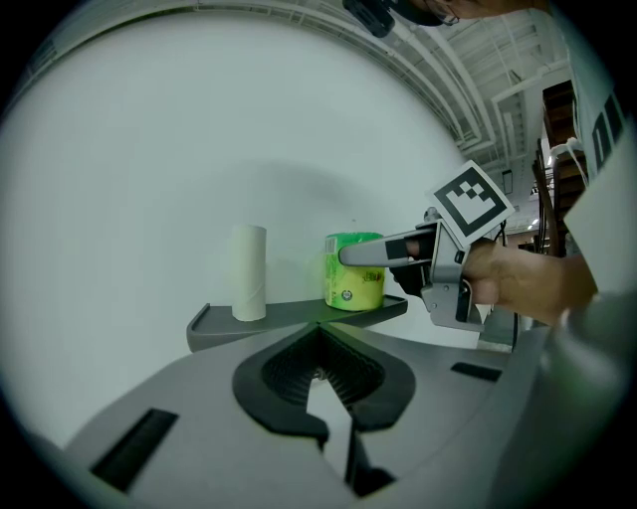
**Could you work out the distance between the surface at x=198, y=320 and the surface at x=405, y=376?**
Straight line: 17.6 cm.

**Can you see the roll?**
Yes

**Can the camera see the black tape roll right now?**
No

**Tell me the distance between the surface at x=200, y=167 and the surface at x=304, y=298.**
They're about 26.4 cm apart.

